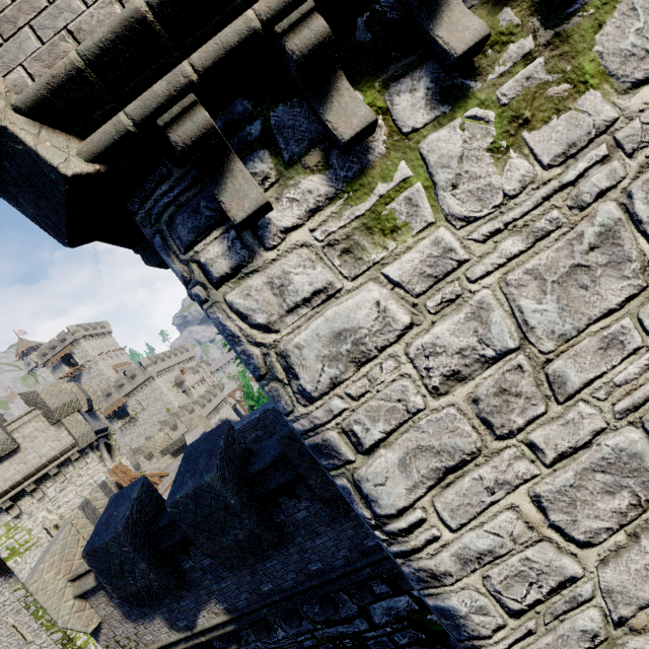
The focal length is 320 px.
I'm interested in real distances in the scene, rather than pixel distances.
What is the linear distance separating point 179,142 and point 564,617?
16.5 feet

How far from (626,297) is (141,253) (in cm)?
458

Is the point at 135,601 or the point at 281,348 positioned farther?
the point at 135,601

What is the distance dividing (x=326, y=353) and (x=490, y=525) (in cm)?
209

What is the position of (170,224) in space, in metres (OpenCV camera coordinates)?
(-1.25, -0.81, 2.64)

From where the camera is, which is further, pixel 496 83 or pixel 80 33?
pixel 496 83

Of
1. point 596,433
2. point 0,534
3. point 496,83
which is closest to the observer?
point 496,83

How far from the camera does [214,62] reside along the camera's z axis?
2148mm

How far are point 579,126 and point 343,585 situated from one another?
7.79 m

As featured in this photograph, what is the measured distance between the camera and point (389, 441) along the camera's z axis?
9.08 ft

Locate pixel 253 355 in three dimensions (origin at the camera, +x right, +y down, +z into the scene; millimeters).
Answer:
(-613, 265, 2781)

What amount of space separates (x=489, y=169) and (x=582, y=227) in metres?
0.89

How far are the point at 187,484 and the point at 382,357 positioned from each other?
5249 millimetres

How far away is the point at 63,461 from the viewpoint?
16.2 m

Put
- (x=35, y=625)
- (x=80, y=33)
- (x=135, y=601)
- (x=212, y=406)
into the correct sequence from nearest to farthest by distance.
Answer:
(x=80, y=33) < (x=135, y=601) < (x=35, y=625) < (x=212, y=406)

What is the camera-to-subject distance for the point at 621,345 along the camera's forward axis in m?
2.70

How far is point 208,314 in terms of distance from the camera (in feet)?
9.41

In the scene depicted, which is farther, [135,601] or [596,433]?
[135,601]

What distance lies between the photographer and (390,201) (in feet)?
8.54

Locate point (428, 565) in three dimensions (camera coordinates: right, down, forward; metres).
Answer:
(0.92, 2.14, 2.88)

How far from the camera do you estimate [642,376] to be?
2721 mm

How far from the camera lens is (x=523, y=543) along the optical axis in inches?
112

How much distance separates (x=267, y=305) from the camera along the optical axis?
8.77ft
